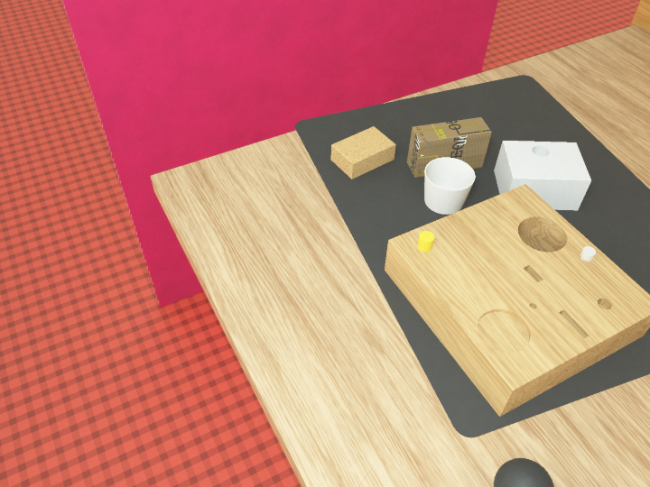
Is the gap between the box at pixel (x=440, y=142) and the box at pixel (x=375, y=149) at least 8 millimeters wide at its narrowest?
yes
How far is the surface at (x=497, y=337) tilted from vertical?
90°
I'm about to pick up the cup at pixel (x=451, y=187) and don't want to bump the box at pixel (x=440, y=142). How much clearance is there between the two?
16 millimeters
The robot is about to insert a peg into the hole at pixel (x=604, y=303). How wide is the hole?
12 millimeters
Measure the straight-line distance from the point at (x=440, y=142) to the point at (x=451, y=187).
54 millimeters
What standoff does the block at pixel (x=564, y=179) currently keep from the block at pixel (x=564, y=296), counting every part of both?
8 millimeters
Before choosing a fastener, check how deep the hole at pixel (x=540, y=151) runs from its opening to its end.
11 millimeters
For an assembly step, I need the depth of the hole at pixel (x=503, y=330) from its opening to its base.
4 millimeters
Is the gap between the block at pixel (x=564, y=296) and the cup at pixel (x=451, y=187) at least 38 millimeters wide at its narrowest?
no
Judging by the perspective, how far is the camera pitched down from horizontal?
48°
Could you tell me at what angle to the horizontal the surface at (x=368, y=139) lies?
0°
